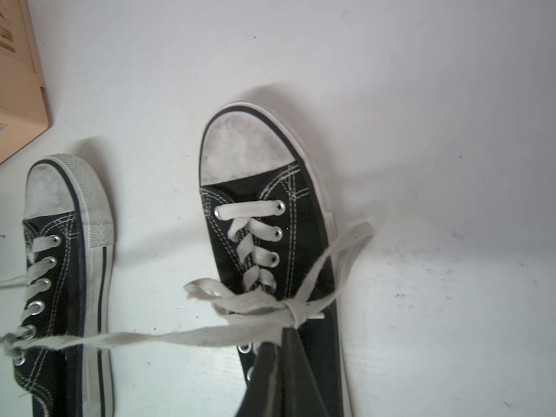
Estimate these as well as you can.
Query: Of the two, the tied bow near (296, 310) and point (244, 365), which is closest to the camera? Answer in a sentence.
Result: Of the tied bow near (296, 310) and point (244, 365), the lower depth value goes to the tied bow near (296, 310).
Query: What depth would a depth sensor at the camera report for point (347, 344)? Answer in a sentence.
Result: The distance between the camera and point (347, 344) comes out to 16.7 cm.
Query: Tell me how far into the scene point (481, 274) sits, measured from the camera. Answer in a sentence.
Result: The distance between the lens and point (481, 274) is 14.9 cm.
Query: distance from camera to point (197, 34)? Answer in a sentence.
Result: From the viewpoint of this photo, point (197, 34) is 20.9 cm away.
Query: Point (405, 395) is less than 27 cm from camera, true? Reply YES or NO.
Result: YES
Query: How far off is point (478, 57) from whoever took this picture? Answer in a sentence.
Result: The range from the camera to point (478, 57) is 15.4 cm.
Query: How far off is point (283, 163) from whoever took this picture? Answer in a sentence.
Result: Point (283, 163) is at a depth of 15.1 cm.
